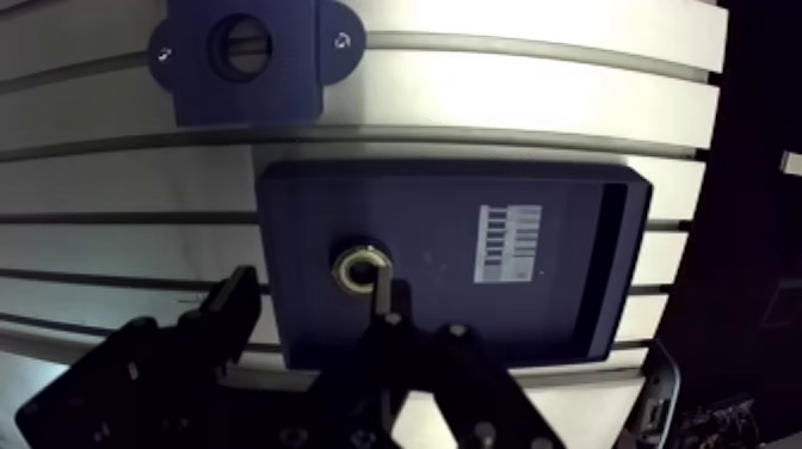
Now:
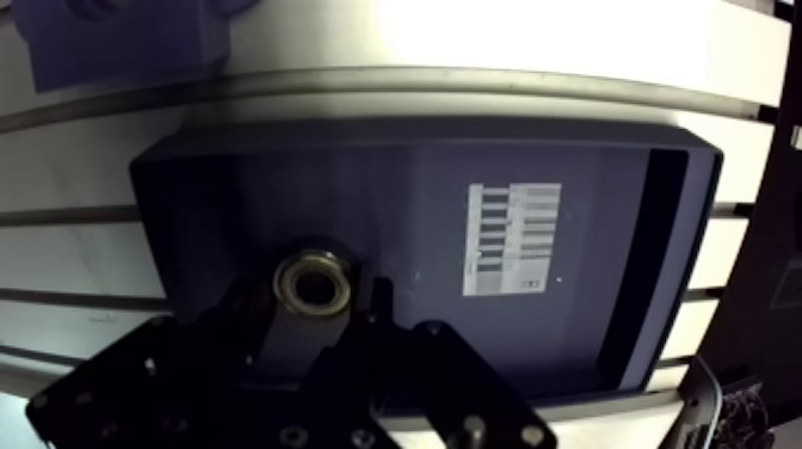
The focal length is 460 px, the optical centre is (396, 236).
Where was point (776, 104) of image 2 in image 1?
[707, 147]
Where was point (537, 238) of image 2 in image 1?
[525, 243]
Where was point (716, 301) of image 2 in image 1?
[666, 296]
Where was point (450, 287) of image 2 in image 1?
[465, 275]
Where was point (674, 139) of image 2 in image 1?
[619, 176]
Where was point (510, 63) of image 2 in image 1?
[509, 125]
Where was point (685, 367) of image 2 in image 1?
[646, 349]
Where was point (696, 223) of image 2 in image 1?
[635, 235]
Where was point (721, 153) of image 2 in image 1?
[652, 185]
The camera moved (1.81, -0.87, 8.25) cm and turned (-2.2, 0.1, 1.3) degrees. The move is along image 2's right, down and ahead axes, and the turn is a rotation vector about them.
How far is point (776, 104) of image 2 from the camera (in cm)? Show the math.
Same point in image 1: (707, 147)
Lens distortion: too large to triangulate
Estimated depth ≈ 15.0 cm
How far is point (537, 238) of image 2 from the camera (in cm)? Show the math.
Same point in image 1: (525, 243)
Lens distortion: small
With the camera's turn undone = (525, 243) rotated by (2.2, -0.1, -1.3) degrees = (524, 222)
Parallax in y = 222 − 238 = -16 px
Pixels from centre = 222 − 236 = -14 px
Depth = (focal length × move down − pixels from centre × move ahead) ÷ parallax = (460 × (-0.87) − (-14) × 8.25) ÷ (-16) = (-400.2 − (-115.5)) ÷ (-16) = -284.7 ÷ (-16) = 17.8 cm
